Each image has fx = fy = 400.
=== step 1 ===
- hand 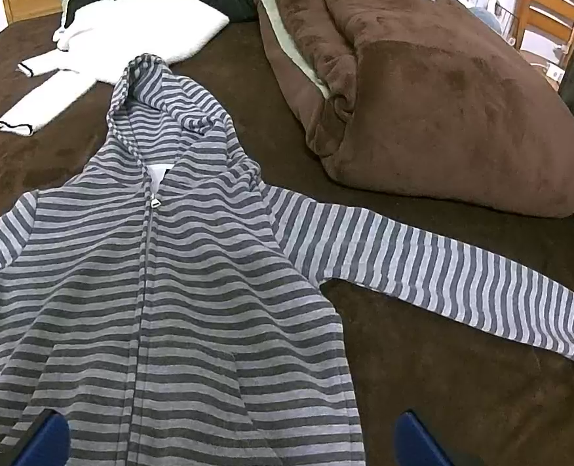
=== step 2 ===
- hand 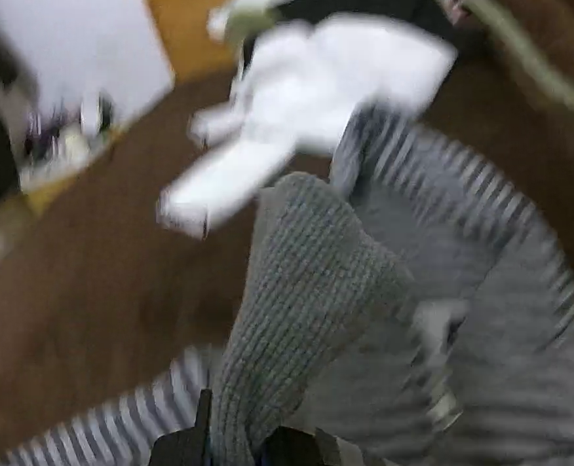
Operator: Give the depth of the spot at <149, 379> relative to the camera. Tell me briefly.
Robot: 33.5 cm or so.
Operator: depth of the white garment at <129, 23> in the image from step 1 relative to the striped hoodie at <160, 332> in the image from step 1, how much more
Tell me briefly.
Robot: The white garment at <129, 23> in the image from step 1 sits 40.7 cm further back.
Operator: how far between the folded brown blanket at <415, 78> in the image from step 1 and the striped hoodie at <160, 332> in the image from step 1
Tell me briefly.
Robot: Close to 43.3 cm.
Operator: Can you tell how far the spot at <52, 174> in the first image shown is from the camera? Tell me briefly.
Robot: The spot at <52, 174> in the first image shown sits about 55.7 cm away.
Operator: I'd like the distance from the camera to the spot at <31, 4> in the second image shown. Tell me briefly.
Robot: Looks like 121.3 cm.
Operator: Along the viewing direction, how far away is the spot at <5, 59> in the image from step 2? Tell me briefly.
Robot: Maybe 127.1 cm.
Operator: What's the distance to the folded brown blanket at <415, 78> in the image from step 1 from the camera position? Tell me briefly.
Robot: Maybe 47.6 cm.
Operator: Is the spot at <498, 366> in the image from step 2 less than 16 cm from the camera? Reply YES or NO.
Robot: NO
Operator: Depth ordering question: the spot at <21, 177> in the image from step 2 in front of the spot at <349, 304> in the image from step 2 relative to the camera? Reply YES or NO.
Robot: NO
